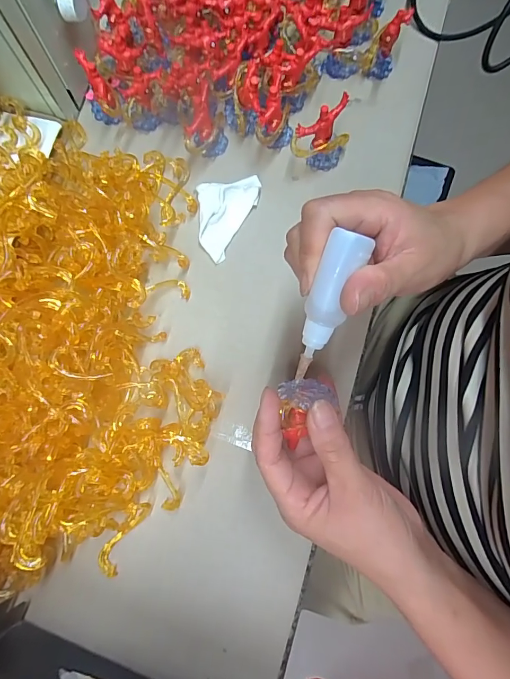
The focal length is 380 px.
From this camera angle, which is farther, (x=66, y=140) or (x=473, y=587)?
(x=66, y=140)

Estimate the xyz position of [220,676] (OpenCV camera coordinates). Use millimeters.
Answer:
(-24, 231, 262)

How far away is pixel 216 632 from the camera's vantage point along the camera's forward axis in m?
0.269

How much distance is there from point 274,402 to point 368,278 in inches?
3.62

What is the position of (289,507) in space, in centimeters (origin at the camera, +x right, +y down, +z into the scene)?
(2.1, 10.3, 23.4)

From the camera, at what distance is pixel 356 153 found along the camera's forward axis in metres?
0.357

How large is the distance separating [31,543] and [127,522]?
6.2 centimetres

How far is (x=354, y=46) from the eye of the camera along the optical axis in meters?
0.393

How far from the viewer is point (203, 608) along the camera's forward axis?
272 mm

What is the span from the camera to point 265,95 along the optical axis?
35.4 centimetres

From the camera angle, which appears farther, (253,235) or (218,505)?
(253,235)

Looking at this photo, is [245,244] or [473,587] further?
[245,244]

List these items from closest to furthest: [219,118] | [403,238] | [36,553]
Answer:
1. [403,238]
2. [36,553]
3. [219,118]

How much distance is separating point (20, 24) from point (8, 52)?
0.093ft

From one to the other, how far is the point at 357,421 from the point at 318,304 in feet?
0.681

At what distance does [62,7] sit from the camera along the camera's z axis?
0.306 m

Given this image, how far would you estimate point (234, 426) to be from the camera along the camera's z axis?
0.305 metres

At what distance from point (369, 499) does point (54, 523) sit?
0.670 feet

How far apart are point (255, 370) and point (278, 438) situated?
89mm

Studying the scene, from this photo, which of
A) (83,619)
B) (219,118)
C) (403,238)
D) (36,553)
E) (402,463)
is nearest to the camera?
(403,238)

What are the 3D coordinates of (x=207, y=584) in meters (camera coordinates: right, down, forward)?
(-0.035, 0.178, 0.276)

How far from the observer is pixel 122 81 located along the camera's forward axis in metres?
0.368

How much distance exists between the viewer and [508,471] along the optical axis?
0.212 m
